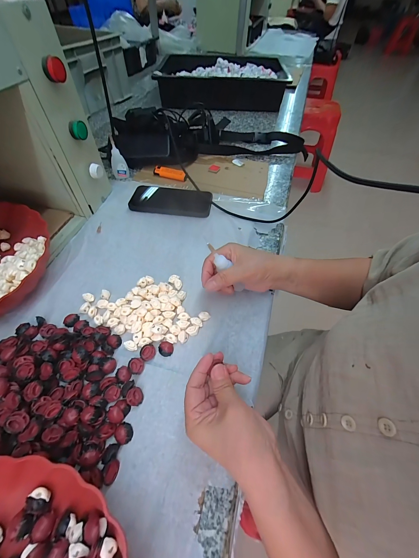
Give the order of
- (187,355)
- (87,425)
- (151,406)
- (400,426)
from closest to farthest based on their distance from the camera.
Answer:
1. (400,426)
2. (87,425)
3. (151,406)
4. (187,355)

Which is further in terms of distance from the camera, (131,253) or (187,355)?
(131,253)

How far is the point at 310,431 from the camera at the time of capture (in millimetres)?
249

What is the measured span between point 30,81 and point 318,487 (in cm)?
56.9

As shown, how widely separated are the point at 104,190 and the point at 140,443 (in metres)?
0.481

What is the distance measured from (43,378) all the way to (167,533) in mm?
198

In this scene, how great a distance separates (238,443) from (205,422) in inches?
1.33

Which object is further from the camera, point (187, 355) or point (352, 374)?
point (187, 355)

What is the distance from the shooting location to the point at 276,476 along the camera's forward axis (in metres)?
0.202

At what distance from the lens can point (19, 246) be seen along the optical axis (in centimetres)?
38.7

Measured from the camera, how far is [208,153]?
0.617m

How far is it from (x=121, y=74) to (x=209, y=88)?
1.129ft

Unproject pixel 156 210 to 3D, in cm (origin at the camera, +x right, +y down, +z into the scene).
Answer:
(-10.6, -13.8, 47.2)

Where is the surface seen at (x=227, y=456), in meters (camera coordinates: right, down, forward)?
(0.016, 0.158, 0.208)

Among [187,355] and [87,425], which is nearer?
[87,425]

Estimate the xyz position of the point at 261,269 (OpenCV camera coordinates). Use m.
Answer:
(0.069, -0.013, 0.309)

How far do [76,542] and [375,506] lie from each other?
23.2 cm

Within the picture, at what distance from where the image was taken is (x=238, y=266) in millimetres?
306

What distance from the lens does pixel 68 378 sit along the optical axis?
26.9 cm

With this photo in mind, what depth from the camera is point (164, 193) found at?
49.5cm

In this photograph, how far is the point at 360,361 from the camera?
0.713 ft

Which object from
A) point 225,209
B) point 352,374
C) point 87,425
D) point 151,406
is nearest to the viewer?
point 352,374

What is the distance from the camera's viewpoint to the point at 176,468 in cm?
23.8
